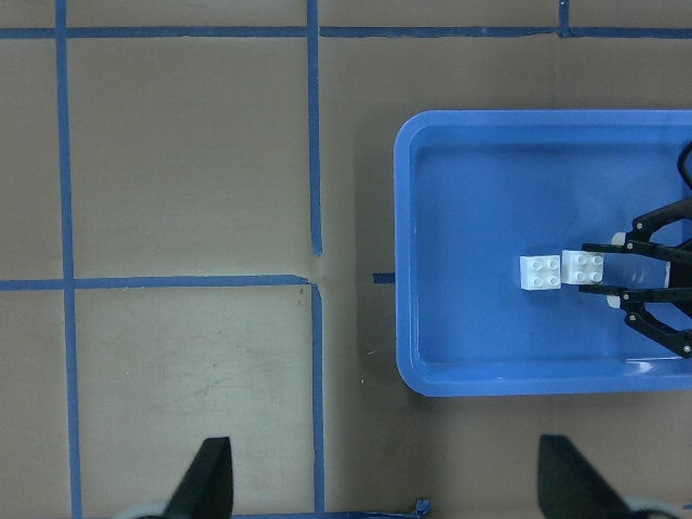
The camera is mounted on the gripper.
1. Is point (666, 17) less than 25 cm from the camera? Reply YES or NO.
NO
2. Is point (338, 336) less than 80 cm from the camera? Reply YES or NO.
YES
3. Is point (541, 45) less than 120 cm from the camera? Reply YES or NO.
YES
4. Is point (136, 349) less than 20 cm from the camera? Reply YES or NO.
NO
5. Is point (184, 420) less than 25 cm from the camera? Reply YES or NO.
NO
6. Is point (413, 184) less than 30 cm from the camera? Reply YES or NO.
NO
